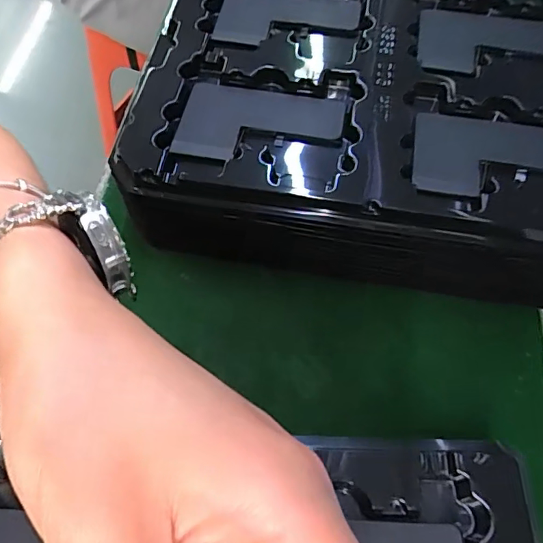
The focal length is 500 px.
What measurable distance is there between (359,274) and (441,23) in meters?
0.185

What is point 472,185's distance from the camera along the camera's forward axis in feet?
0.902

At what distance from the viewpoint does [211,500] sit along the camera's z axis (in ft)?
0.374

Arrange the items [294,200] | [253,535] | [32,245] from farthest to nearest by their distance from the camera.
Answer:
[294,200]
[32,245]
[253,535]

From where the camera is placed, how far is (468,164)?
0.282 metres

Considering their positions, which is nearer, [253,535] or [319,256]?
[253,535]

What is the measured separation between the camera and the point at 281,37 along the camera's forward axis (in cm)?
32.3

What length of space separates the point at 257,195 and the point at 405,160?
8.4cm

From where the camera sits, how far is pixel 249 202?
271mm

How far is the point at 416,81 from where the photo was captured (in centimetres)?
30.7

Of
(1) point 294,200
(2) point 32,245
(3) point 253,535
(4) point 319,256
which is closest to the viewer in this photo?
(3) point 253,535

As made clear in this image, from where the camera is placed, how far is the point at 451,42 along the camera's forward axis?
0.326 meters

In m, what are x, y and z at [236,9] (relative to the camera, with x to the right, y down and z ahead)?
(-0.024, -0.181, 0.343)

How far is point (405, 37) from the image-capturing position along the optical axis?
326mm

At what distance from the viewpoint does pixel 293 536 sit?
0.112 m

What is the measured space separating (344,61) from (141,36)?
1.871 feet

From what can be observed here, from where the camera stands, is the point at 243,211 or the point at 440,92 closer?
the point at 243,211

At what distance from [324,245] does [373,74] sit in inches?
4.44

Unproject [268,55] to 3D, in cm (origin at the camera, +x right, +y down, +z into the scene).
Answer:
(-0.2, -13.9, 31.8)

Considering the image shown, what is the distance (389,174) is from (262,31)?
138 millimetres

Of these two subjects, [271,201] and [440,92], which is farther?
[440,92]

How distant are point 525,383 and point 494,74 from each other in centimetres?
18.7

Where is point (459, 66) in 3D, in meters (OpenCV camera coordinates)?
(0.119, -0.130, 0.316)
